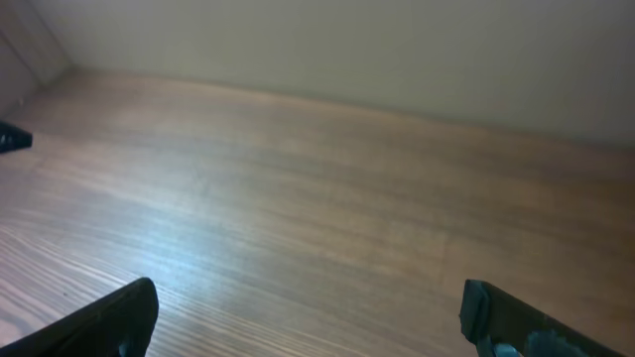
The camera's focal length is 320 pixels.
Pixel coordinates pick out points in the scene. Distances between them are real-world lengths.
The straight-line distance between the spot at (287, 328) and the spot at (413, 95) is 53 centimetres.
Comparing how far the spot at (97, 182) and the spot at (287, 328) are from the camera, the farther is the spot at (97, 182).
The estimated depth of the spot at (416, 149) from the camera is 66 centimetres.
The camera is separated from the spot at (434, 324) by 44 centimetres.
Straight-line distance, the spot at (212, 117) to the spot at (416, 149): 47 centimetres.
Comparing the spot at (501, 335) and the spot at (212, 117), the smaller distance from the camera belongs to the spot at (501, 335).
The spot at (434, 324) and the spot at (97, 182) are 67 centimetres apart.
